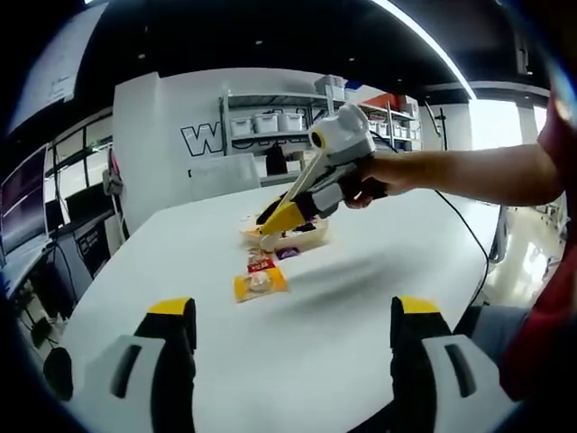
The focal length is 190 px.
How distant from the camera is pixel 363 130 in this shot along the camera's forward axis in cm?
21.7

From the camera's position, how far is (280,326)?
0.636 ft

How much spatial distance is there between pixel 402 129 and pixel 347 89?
1.665 m

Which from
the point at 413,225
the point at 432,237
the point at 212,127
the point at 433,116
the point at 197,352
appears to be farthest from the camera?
the point at 212,127

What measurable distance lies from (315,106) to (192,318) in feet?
11.450

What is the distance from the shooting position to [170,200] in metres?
2.260

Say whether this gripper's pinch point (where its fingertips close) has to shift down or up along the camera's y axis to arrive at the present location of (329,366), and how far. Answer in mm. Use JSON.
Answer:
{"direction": "down", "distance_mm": 89}

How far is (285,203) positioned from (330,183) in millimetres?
56

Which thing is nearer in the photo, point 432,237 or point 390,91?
point 432,237

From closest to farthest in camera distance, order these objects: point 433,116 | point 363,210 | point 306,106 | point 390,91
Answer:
point 363,210 → point 433,116 → point 306,106 → point 390,91

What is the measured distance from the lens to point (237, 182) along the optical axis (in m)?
1.199

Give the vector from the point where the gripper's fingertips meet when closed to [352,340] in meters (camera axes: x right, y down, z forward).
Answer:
(0.066, 0.078, 0.036)

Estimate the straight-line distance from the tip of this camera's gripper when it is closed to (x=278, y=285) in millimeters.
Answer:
139

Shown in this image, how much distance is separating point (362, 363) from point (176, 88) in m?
3.220

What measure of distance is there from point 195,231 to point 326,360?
20.56 inches

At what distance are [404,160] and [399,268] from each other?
0.167m

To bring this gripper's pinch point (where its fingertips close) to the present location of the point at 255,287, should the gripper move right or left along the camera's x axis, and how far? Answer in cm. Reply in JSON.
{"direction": "left", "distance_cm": 4.8}

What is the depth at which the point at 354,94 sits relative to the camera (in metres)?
2.741

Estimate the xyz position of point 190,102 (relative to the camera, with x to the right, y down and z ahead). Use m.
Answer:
(-1.474, -1.653, 2.121)

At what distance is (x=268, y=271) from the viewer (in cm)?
28.1

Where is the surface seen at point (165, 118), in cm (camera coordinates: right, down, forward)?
(-176.7, -136.1, 196.8)

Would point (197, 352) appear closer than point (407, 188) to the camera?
Yes

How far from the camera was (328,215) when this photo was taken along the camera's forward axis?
0.230m

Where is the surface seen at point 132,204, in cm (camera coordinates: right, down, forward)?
(-209.7, -15.8, 186.2)

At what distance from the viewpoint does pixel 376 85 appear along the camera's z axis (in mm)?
3284

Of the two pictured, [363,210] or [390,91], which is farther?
[390,91]

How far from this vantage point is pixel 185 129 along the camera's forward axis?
2.189 metres
